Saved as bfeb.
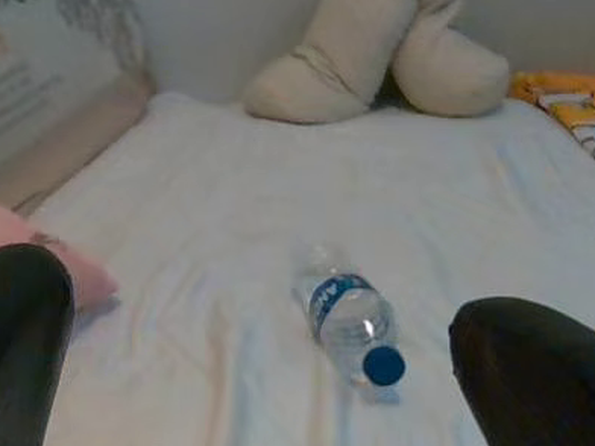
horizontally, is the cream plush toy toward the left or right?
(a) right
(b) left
a
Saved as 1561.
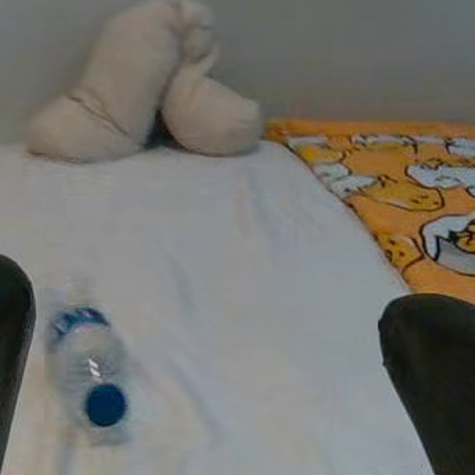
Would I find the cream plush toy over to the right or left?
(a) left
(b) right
a
